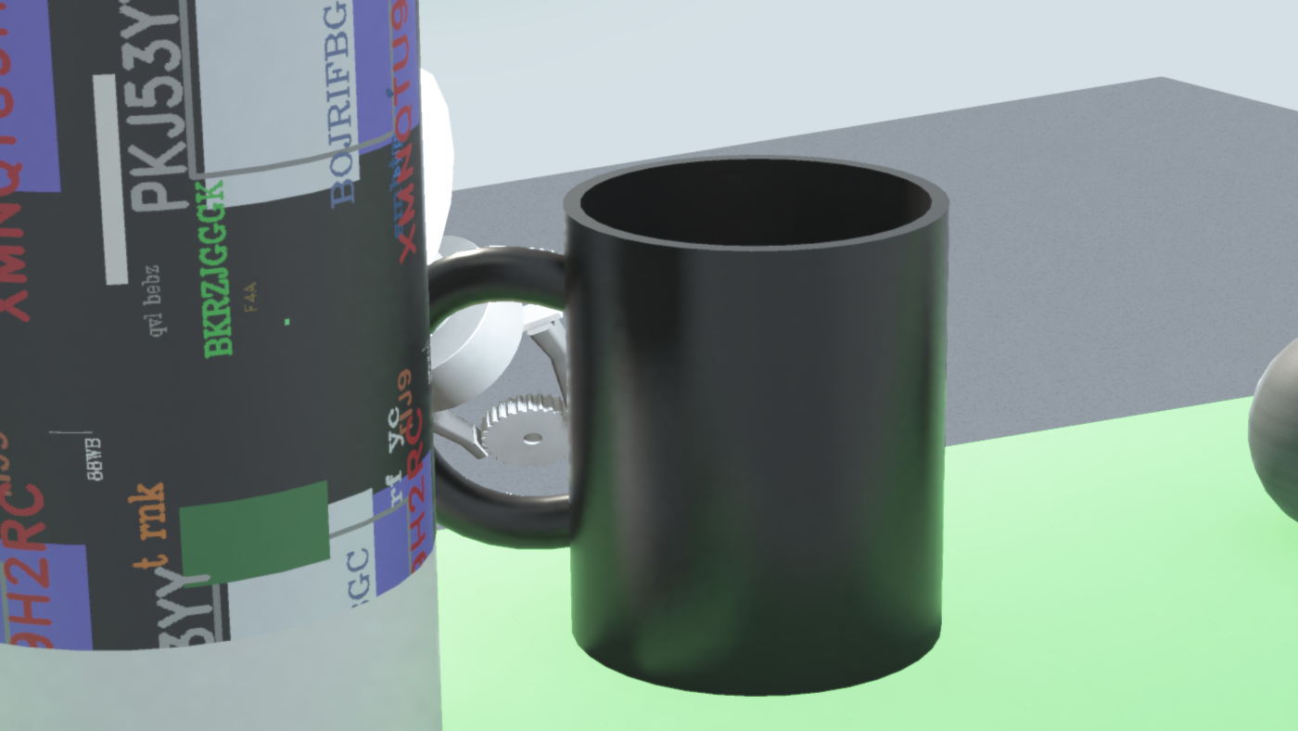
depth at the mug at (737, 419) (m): 0.51
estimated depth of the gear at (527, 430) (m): 1.64
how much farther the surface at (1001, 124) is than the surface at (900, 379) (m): 6.31
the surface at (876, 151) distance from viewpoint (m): 6.60
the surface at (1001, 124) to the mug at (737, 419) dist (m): 6.38
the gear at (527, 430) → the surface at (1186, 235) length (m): 4.42
